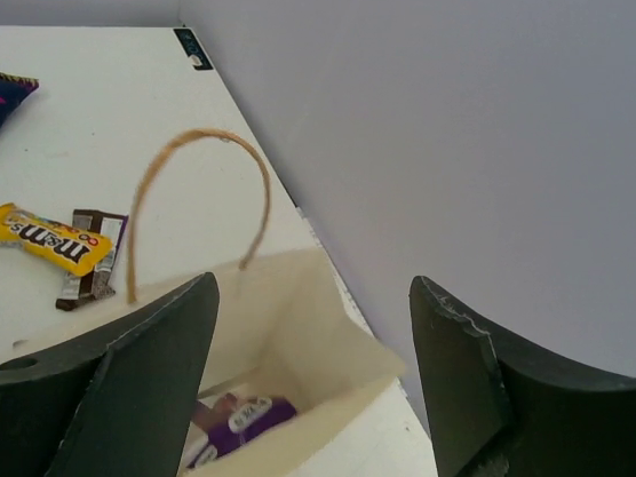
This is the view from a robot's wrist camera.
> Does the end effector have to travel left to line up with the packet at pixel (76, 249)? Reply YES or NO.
YES
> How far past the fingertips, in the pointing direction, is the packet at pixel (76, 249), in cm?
21.6
